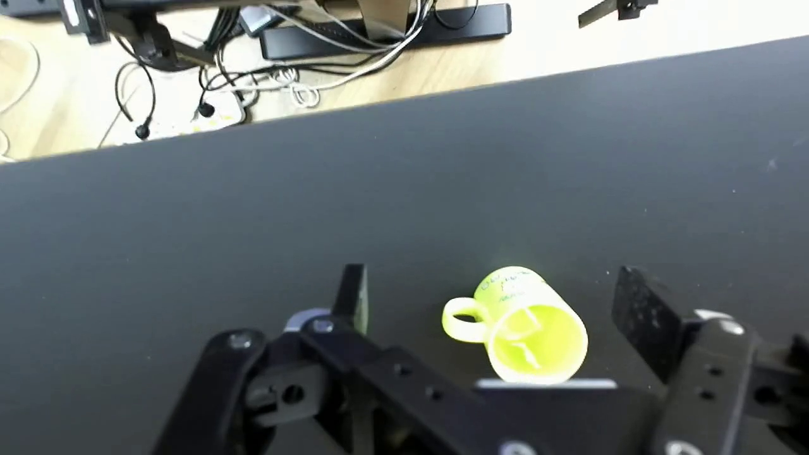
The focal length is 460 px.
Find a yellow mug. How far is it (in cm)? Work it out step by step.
Location: (529, 329)
Endpoints: (489, 359), (556, 293)
Size in pixels = √((556 - 489)² + (359 - 293)²) = 94 px
True size ≈ 8.4 cm
Depth = focal length · true size / size in pixels = 460 · 8.4 / 94 = 41.1 cm
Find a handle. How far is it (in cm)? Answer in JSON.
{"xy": [464, 330], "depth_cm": 42.0}
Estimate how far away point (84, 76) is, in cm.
116.2
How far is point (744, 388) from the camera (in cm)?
8.7
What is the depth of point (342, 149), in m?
0.45
